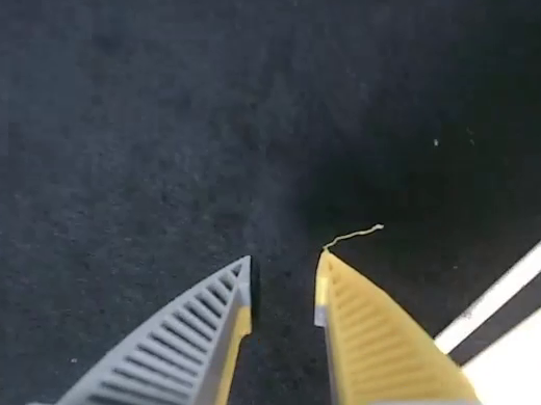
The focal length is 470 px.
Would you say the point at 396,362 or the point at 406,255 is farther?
the point at 406,255

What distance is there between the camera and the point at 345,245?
0.167 metres

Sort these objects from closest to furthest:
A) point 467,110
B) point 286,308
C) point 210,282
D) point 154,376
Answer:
point 154,376 < point 210,282 < point 467,110 < point 286,308

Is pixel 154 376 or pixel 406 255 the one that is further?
pixel 406 255

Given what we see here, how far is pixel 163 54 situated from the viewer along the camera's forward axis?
151 millimetres

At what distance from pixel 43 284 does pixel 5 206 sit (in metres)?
0.033

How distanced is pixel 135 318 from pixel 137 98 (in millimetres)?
84

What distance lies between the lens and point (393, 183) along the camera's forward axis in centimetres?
15.7

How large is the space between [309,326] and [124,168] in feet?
0.293

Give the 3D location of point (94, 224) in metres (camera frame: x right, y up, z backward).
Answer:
(-0.064, -0.008, -0.173)

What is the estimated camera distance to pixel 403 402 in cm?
8.1

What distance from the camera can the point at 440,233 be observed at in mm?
162

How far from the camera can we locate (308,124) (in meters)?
0.153

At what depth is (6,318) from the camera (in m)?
0.191

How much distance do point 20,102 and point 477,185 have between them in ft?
0.506

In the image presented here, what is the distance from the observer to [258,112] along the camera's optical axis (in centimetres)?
15.4

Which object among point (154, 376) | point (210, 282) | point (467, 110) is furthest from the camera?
point (467, 110)

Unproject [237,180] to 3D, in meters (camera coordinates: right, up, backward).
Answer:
(-0.011, 0.008, -0.162)

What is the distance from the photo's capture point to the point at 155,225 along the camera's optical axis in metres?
0.171

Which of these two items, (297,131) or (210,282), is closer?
(210,282)

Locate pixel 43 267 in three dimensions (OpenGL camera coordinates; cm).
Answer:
(-8.6, -2.5, -18.1)

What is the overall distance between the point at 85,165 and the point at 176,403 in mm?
107
